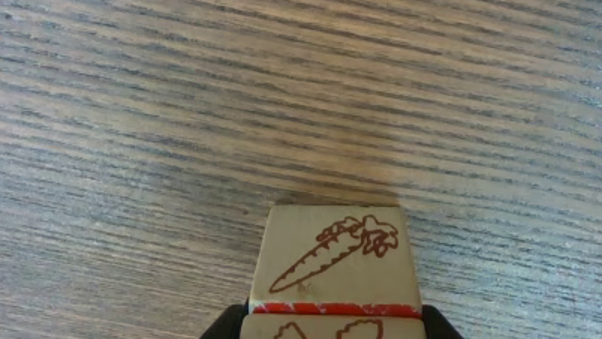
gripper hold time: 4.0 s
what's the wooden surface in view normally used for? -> It's normally used as a tabletop or floor for resting things on.
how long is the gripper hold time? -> The gripper hold time is 4.0 s.
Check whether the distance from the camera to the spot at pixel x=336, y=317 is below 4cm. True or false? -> false
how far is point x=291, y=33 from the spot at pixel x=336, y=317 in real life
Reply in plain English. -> Roughly 5.2cm.
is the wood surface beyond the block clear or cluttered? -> clear, nothing on it
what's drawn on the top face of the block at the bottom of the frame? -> a brown outline of a carrot
